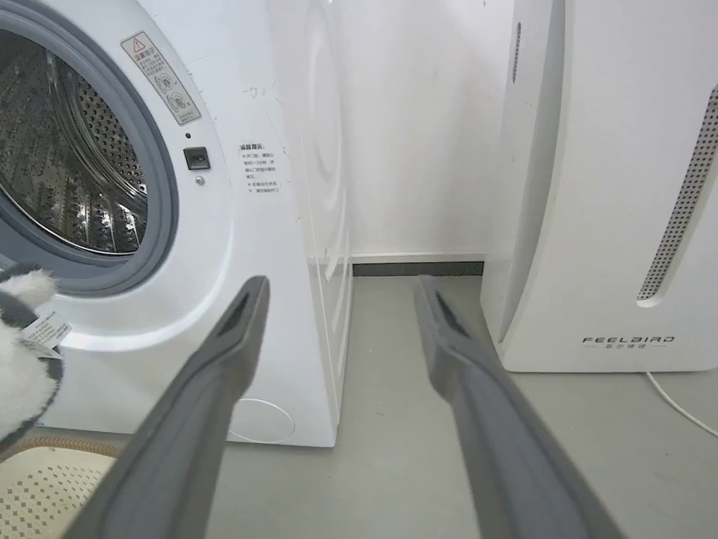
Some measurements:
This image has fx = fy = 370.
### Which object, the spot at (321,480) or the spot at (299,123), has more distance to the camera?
spot at (321,480)

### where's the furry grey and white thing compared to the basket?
it's just above the basket, at the left edge of the view.

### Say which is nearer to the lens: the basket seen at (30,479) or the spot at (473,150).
basket seen at (30,479)

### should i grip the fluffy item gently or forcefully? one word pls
gently

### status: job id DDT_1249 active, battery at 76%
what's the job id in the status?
it's DDT_1249

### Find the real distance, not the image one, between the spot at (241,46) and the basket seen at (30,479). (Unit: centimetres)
61.4

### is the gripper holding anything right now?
no, its jaws are open with nothing between them.

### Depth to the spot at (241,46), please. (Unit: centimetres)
28.1

